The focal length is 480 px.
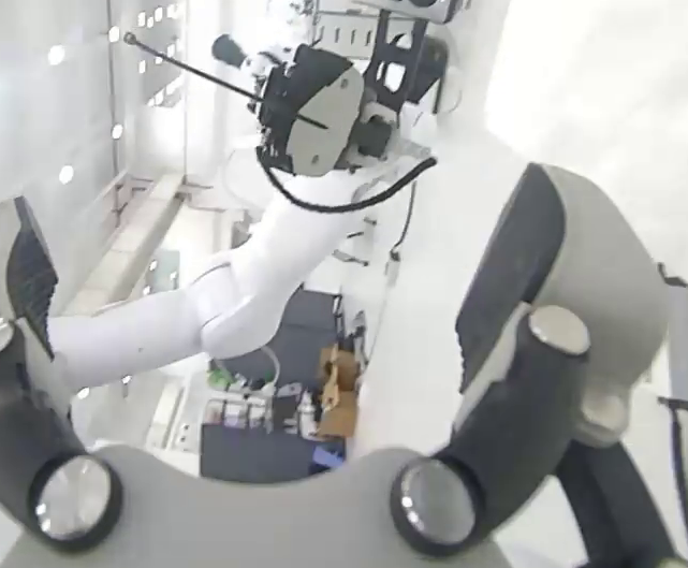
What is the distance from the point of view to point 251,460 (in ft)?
16.764

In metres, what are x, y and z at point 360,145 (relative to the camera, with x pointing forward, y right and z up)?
(0.257, 0.008, 0.077)

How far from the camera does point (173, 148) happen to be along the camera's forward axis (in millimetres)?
7117

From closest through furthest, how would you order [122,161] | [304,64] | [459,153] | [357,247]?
[304,64]
[459,153]
[357,247]
[122,161]

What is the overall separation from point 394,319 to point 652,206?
11.462 feet

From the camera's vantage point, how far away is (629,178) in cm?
41.0

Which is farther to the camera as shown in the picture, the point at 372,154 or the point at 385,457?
the point at 372,154

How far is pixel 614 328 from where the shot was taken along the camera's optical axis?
0.284 feet

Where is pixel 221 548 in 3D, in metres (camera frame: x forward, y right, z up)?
(0.061, -0.015, -0.028)

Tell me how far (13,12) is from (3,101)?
1070mm

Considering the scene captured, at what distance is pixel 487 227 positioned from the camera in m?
2.349

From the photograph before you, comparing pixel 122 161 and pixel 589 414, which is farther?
pixel 122 161

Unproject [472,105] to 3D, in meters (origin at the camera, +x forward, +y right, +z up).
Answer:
(2.508, 0.674, 0.952)

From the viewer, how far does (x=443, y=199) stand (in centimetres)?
293.2

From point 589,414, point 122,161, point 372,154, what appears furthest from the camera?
point 122,161

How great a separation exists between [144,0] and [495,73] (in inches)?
307.12

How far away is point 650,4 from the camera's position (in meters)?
0.378

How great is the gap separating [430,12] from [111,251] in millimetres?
7485

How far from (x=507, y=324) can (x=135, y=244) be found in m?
7.486

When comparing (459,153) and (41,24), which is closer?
(459,153)

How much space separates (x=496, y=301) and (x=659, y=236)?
35.2 cm

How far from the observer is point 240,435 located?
5.052 meters

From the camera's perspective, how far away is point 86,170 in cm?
650.1
